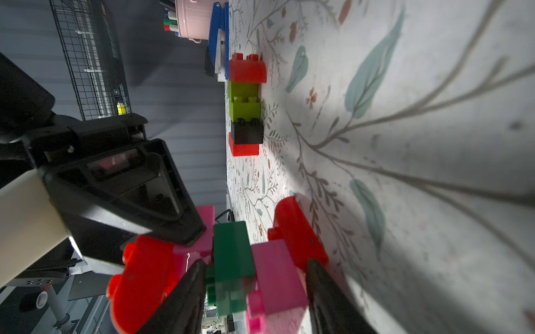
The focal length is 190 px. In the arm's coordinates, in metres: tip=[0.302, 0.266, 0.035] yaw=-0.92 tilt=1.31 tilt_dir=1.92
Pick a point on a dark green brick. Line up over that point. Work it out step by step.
Dark green brick: at (231, 248)
Going straight down, the gripper lands at: (260, 270)
Gap right in the picture ~ -0.011 m
Gap up in the picture ~ 0.007 m
Picture right, in the arm's axes = (cos(yaw), sin(yaw)) = (cos(-0.92), sin(-0.92)) = (0.606, -0.796)
Picture up, in the arm's axes = (-sin(yaw), cos(yaw)) = (0.796, 0.606)
Move = gap right * picture right + gap up * picture up = -0.011 * (0.606, -0.796) + 0.007 * (0.796, 0.606) = (-0.001, 0.013) m
New position = tip + move = (0.302, 0.266) + (-0.001, 0.013) = (0.301, 0.279) m
Length of the move = sqrt((-0.001)**2 + 0.013**2) = 0.013 m
Lined up before moving (within 0.02 m)? 0.013 < 0.02, so yes
